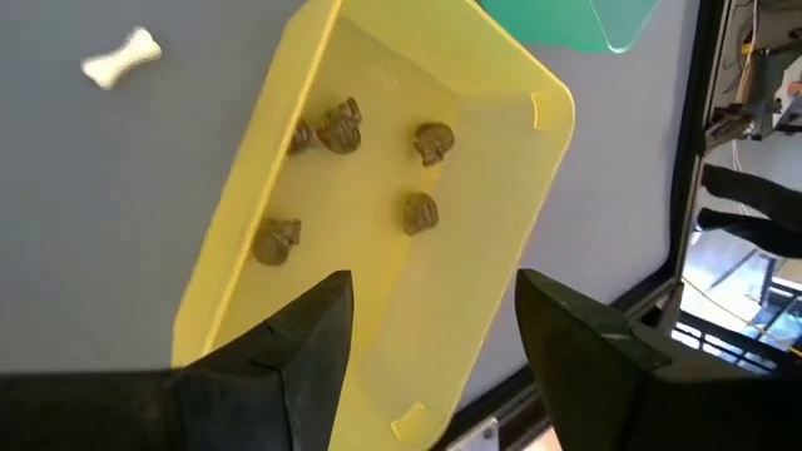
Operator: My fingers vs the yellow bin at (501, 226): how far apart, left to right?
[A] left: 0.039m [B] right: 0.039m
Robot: B
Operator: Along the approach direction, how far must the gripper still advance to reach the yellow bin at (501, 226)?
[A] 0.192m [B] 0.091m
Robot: B
